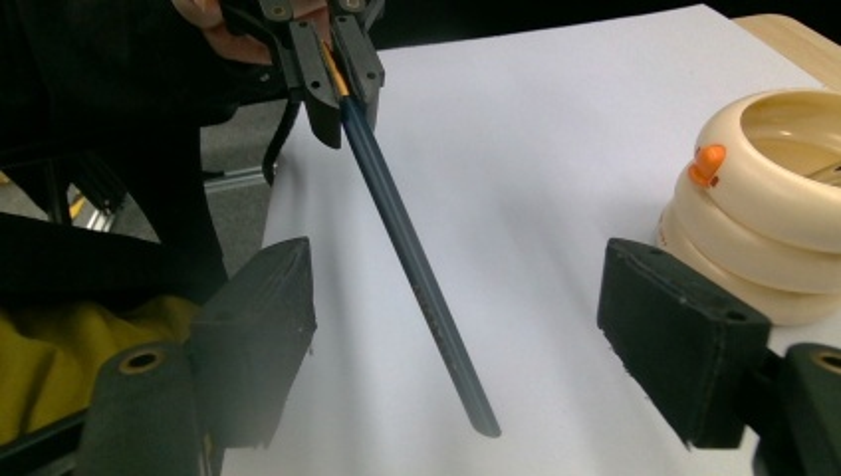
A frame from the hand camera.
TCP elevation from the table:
14.9 cm
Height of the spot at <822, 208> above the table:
9.2 cm
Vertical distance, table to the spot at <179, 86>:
9.6 cm
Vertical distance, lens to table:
23.8 cm
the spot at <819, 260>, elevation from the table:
6.2 cm
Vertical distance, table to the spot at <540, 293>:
0.0 cm
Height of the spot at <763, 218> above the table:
7.9 cm
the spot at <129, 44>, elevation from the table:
12.7 cm
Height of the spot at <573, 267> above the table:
0.0 cm
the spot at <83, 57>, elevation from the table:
11.7 cm
